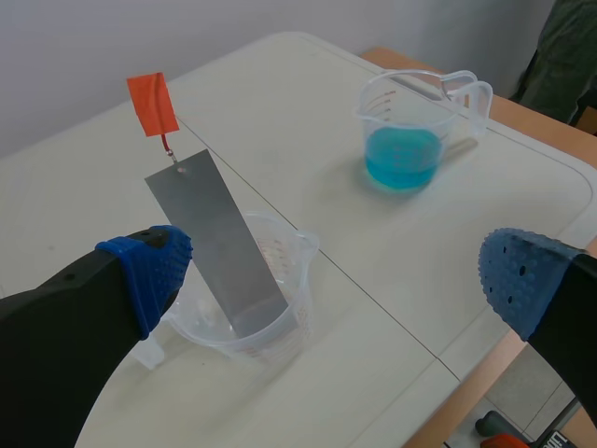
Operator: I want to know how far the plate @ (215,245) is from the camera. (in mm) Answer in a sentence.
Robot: The plate @ (215,245) has a depth from the camera of 251 millimetres.
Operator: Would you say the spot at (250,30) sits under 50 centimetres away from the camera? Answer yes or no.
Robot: No
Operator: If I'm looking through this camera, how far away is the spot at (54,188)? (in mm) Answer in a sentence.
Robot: In this image, the depth of the spot at (54,188) is roughly 430 millimetres.
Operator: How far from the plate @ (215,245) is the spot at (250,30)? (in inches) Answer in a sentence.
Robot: The spot at (250,30) and the plate @ (215,245) are 25.1 inches apart.
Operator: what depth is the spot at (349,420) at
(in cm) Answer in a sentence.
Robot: From the lens, the spot at (349,420) is about 24.7 centimetres away.
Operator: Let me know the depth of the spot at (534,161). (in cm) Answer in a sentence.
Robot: Seen from the camera, the spot at (534,161) lies at a depth of 37.6 centimetres.
